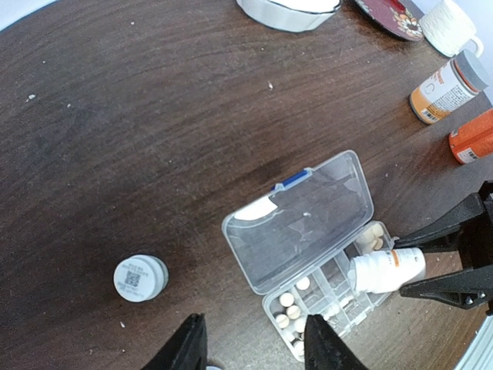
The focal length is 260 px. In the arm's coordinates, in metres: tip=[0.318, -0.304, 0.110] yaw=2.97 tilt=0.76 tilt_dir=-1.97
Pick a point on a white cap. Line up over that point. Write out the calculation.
White cap: pixel (141, 277)
Going straight down, the gripper lands at: (228, 300)
Offset right in the picture ≈ -0.057 m
Offset up in the picture ≈ 0.017 m
Picture right, in the arm's axes = (cos(yaw), sin(yaw)) = (cos(2.97), sin(2.97)) = (-0.985, 0.171)
Picture up, in the arm's axes = (-sin(yaw), cos(yaw)) = (-0.171, -0.985)
Move = offset right * picture right + offset up * picture up = -0.057 * (-0.985, 0.171) + 0.017 * (-0.171, -0.985) = (0.053, -0.026) m
Target = tip + move = (0.318, -0.304) + (0.053, -0.026) = (0.371, -0.330) m
Distance to move = sqrt(0.053^2 + (-0.026)^2) = 0.059 m
Lined up before the move (within 0.02 m)? 0.059 >= 0.02, so no
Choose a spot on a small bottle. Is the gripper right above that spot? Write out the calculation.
Small bottle: pixel (463, 77)
Going straight down, the gripper lands at: (228, 300)
Offset right in the picture ≈ 0.235 m
Offset up in the picture ≈ 0.208 m
Picture right, in the arm's axes = (cos(yaw), sin(yaw)) = (cos(2.97), sin(2.97)) = (-0.985, 0.171)
Picture up, in the arm's axes = (-sin(yaw), cos(yaw)) = (-0.171, -0.985)
Move = offset right * picture right + offset up * picture up = 0.235 * (-0.985, 0.171) + 0.208 * (-0.171, -0.985) = (-0.267, -0.165) m
Target = tip + move = (0.318, -0.304) + (-0.267, -0.165) = (0.051, -0.469) m
Distance to move = sqrt((-0.267)^2 + (-0.165)^2) = 0.314 m
Lined up (within 0.02 m)? 0.314 >= 0.02, so no
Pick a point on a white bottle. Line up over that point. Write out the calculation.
White bottle: pixel (380, 271)
Going straight down, the gripper lands at: (228, 300)
Offset right in the picture ≈ 0.100 m
Offset up in the picture ≈ 0.019 m
Picture right, in the arm's axes = (cos(yaw), sin(yaw)) = (cos(2.97), sin(2.97)) = (-0.985, 0.171)
Picture up, in the arm's axes = (-sin(yaw), cos(yaw)) = (-0.171, -0.985)
Move = offset right * picture right + offset up * picture up = 0.100 * (-0.985, 0.171) + 0.019 * (-0.171, -0.985) = (-0.102, -0.002) m
Target = tip + move = (0.318, -0.304) + (-0.102, -0.002) = (0.216, -0.306) m
Distance to move = sqrt((-0.102)^2 + (-0.002)^2) = 0.102 m
Lined up before the move (within 0.02 m)? 0.102 >= 0.02, so no
